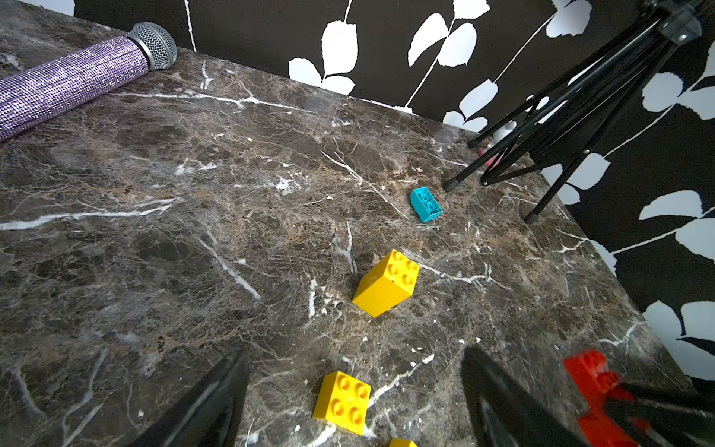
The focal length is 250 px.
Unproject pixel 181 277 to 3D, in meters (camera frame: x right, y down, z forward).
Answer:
(-0.157, 0.052, 0.231)

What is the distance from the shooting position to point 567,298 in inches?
17.36

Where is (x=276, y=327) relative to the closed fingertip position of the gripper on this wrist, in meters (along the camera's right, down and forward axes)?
(-0.072, 0.048, 0.145)

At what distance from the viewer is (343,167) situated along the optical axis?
39.5 centimetres

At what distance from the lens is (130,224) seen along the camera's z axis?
237 mm

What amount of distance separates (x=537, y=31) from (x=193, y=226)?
697 millimetres

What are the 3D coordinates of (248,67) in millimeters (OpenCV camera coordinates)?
(-178, -245, 438)

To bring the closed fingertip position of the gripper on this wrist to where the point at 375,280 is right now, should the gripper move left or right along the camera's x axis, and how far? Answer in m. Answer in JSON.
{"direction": "right", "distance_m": 0.023}

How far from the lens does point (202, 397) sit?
0.070 meters

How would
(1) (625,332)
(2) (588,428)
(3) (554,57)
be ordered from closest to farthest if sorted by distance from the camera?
(2) (588,428) < (1) (625,332) < (3) (554,57)

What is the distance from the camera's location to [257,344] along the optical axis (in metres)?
0.227

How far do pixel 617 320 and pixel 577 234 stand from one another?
0.192 metres

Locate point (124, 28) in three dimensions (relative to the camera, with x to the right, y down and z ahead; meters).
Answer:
(-0.354, -0.275, 0.390)

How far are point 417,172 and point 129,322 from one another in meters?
0.433

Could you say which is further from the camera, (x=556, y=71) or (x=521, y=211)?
(x=556, y=71)

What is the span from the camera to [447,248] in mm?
391

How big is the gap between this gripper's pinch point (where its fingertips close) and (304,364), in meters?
0.164

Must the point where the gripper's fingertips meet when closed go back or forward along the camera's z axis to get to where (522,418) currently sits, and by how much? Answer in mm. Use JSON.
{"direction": "back", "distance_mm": 33}

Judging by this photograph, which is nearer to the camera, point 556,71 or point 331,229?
point 331,229

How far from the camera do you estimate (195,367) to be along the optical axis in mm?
202

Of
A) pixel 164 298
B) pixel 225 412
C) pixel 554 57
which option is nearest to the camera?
pixel 225 412

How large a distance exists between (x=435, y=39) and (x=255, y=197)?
0.452 m

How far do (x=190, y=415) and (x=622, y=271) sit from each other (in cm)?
87.4

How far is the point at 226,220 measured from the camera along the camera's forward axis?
0.906 ft

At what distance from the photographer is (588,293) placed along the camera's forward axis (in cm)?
47.6

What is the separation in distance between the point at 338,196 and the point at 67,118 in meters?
0.308

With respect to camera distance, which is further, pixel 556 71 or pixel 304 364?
pixel 556 71
